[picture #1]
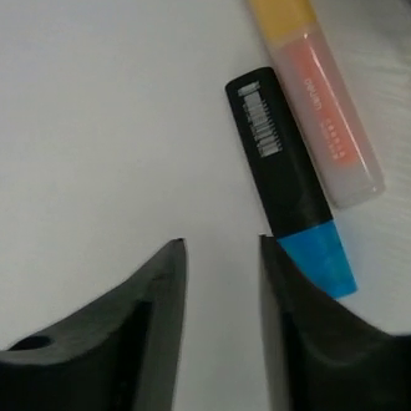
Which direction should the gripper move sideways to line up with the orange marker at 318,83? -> Right.
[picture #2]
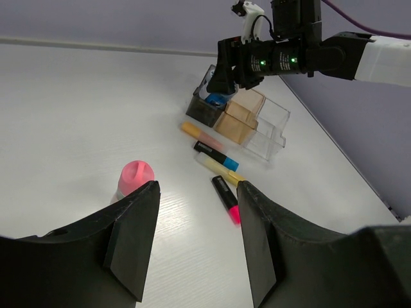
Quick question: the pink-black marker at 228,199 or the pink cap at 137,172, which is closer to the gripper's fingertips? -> The pink cap.
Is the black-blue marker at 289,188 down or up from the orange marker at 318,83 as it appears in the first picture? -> Down.
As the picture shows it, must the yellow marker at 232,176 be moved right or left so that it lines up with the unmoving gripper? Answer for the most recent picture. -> Left.
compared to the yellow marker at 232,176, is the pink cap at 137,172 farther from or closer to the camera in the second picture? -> Closer.
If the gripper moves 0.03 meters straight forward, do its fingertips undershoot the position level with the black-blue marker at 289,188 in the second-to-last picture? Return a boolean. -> True
